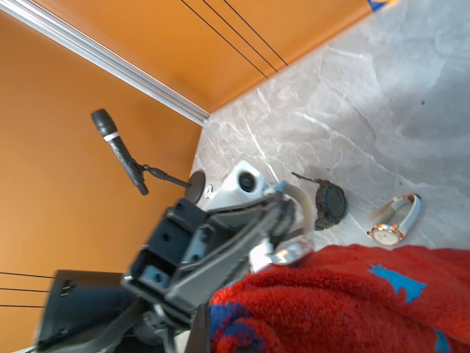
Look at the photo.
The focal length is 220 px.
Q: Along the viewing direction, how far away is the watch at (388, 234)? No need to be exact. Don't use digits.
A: two hundred sixty-one millimetres
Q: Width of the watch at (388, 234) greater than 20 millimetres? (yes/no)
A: yes
